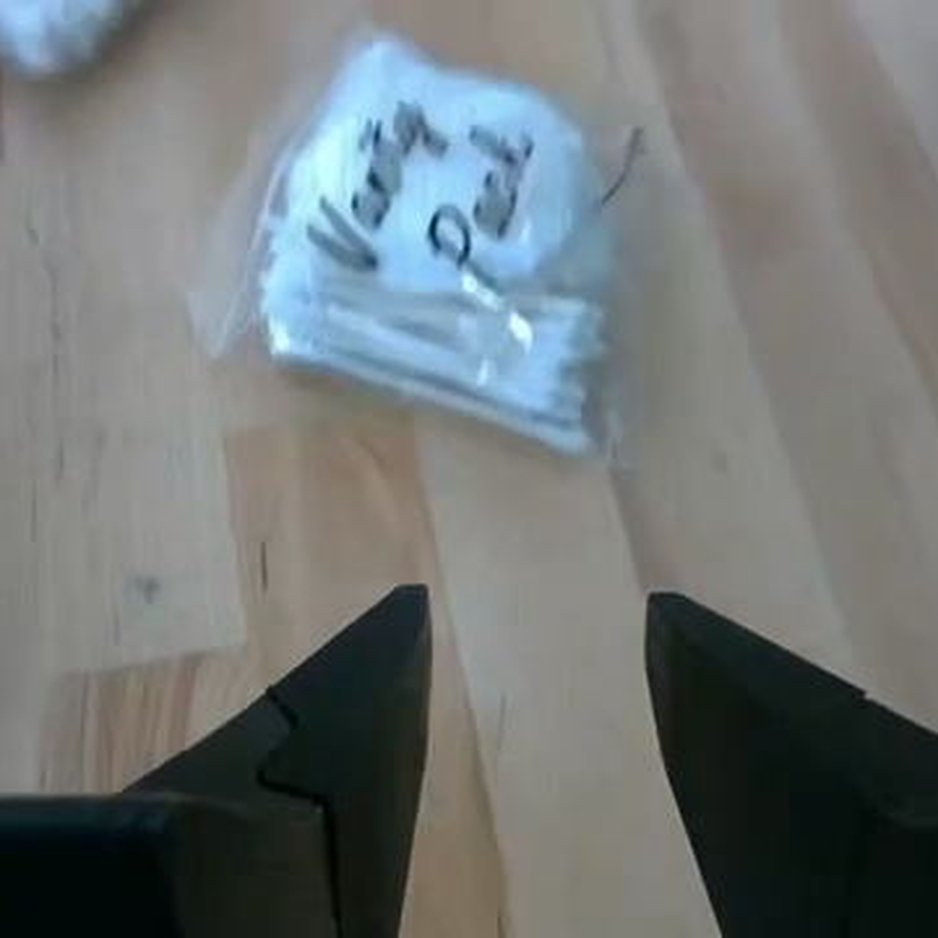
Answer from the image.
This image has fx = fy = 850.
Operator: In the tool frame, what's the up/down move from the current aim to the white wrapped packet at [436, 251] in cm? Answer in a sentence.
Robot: Offset is 3.9 centimetres up.
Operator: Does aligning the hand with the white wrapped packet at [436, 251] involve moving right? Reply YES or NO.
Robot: NO
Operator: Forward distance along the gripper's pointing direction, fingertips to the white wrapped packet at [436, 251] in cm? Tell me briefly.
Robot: 9.4 centimetres along the approach axis.
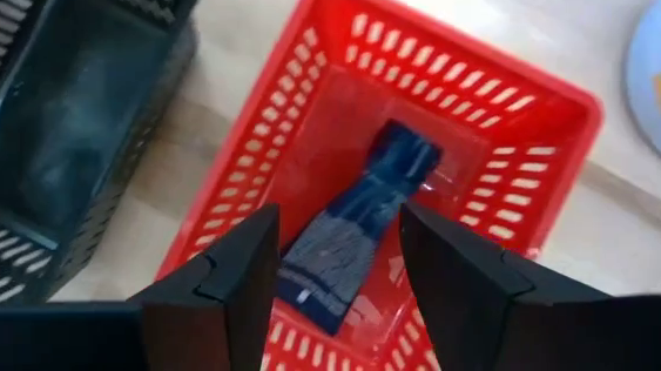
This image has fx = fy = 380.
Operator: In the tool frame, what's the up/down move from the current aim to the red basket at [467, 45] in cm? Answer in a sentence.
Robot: Offset is 4.6 centimetres up.
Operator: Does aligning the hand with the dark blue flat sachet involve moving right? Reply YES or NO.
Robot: YES
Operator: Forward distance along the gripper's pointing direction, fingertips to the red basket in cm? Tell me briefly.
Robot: 4.1 centimetres along the approach axis.
